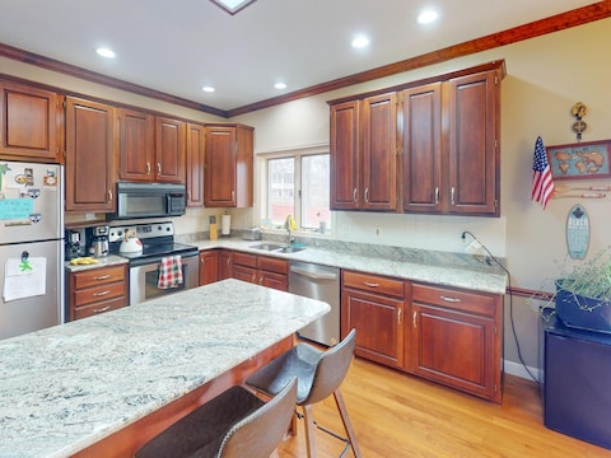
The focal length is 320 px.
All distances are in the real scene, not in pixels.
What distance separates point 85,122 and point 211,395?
9.63 feet

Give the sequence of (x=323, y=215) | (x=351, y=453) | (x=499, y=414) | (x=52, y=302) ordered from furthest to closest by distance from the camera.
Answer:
(x=323, y=215), (x=52, y=302), (x=499, y=414), (x=351, y=453)

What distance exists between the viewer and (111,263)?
2.99 m

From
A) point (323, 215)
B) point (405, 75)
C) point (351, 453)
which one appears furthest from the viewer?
point (323, 215)

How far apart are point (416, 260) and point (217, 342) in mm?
2326

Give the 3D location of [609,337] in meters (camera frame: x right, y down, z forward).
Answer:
(1.84, 0.66, 1.93)

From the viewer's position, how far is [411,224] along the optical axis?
315 cm

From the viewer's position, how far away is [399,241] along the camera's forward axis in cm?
323

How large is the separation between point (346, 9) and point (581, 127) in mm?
1896

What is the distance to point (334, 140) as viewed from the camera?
326 centimetres

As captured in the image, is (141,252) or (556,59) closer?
(556,59)

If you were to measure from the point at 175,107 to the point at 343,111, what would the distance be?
2309 mm

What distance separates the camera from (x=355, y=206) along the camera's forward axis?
10.3ft

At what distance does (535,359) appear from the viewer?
2.57 meters

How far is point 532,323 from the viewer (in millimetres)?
2577

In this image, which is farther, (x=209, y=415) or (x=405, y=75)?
(x=405, y=75)

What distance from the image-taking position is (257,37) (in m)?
2.63

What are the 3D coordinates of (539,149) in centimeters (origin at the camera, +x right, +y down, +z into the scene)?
(173, -59, 236)

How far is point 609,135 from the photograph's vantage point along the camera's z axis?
225cm

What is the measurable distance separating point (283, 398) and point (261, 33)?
263 centimetres

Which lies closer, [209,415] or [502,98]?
[209,415]

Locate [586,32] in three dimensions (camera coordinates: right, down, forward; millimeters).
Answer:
(2018, -1414, 2294)

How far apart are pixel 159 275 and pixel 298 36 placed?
8.52 feet
